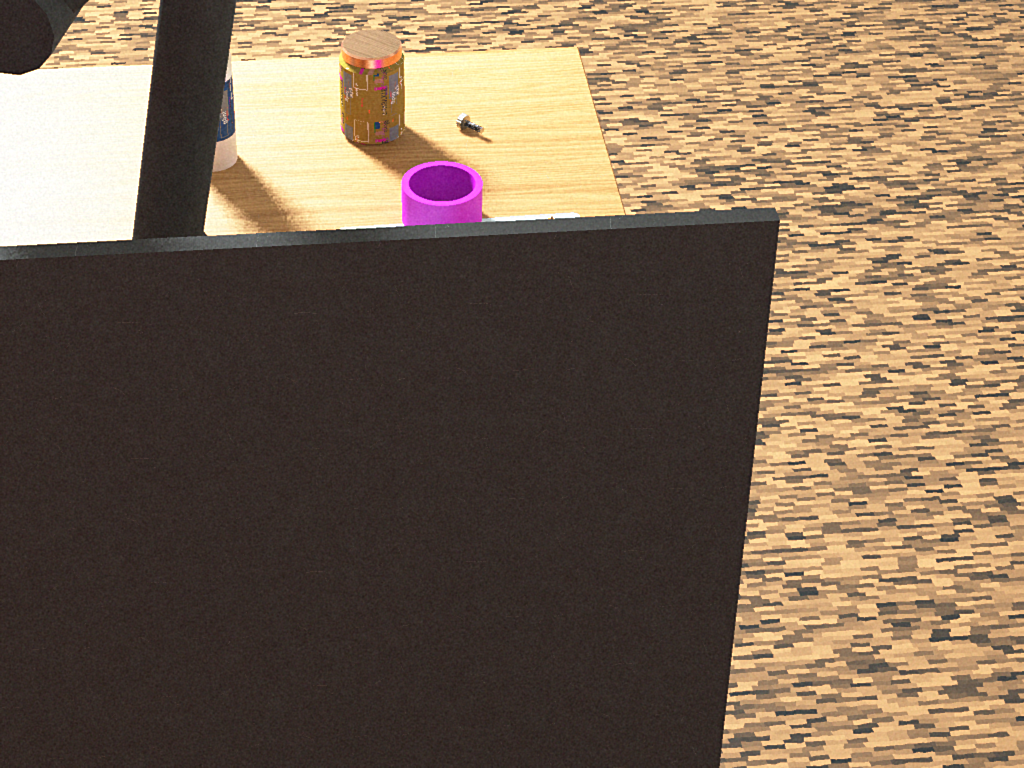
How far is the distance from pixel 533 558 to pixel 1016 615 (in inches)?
57.65

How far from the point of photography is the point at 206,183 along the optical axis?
2204 mm

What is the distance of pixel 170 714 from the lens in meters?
2.198

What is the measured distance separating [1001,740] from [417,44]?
2090mm

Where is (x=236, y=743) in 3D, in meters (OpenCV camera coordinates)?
(-0.266, 0.347, 2.233)

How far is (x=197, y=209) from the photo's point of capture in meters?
2.213

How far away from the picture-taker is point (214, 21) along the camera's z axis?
81.67 inches

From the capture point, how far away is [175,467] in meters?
2.014

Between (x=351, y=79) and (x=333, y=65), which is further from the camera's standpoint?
(x=333, y=65)

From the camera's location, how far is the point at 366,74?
269.6cm

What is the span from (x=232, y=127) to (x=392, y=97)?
192 mm

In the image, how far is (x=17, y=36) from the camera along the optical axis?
195.3cm

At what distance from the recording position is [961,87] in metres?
4.593

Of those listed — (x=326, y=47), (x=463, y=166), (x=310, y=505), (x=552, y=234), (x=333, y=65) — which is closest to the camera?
(x=552, y=234)

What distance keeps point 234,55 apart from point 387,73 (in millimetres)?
1998

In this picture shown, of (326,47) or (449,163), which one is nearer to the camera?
(449,163)

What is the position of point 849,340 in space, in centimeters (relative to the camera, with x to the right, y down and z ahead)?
(57.3, -7.4, 391.9)
